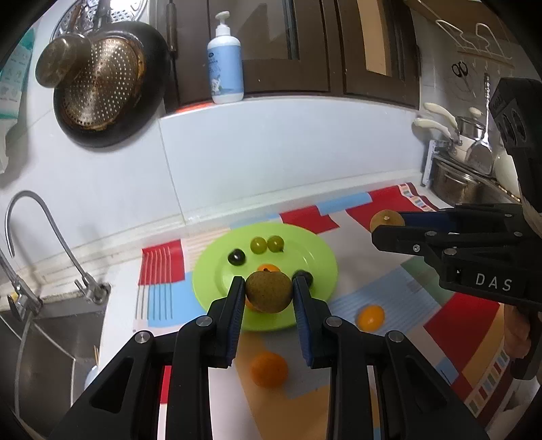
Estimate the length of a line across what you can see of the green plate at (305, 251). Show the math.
True size: about 22.1 cm
Edge pixels: (193, 269), (335, 258)
Apparent size = sqrt((335 - 193)^2 + (269 - 258)^2) = 142 px
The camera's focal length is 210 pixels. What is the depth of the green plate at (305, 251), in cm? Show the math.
Depth = focal length * true size / apparent size = 210 * 22.1 / 142 = 32.7 cm
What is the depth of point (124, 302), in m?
0.278
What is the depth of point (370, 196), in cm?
47.0
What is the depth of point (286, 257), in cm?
33.8
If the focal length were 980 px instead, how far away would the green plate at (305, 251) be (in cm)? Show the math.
Depth = focal length * true size / apparent size = 980 * 22.1 / 142 = 152.5 cm
